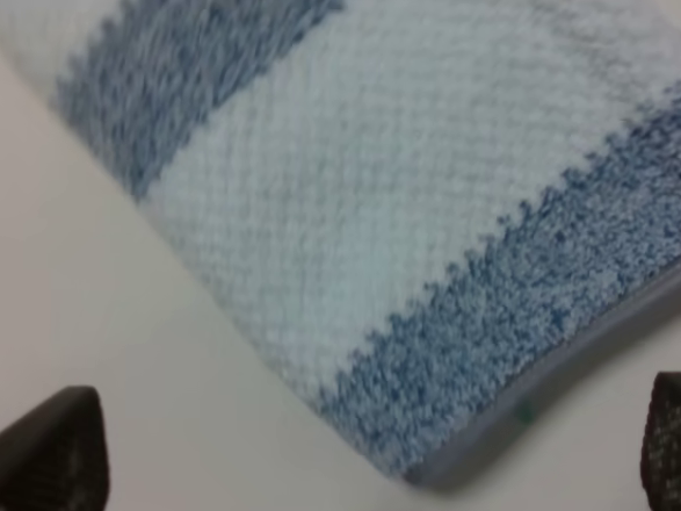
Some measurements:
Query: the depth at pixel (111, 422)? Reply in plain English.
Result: The depth of pixel (111, 422) is 10.7 in.
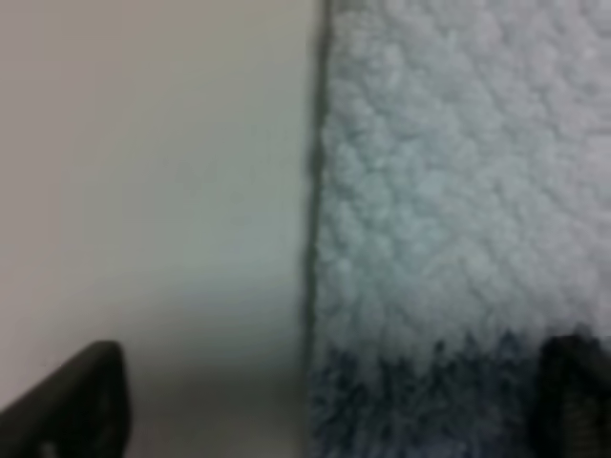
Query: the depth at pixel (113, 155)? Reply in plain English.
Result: The depth of pixel (113, 155) is 4.0 in.
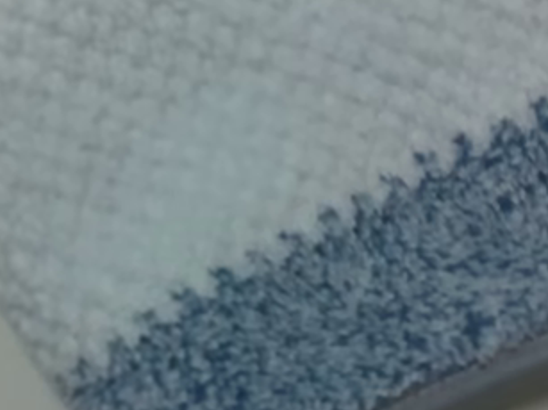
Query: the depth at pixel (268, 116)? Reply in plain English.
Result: The depth of pixel (268, 116) is 8.5 in.
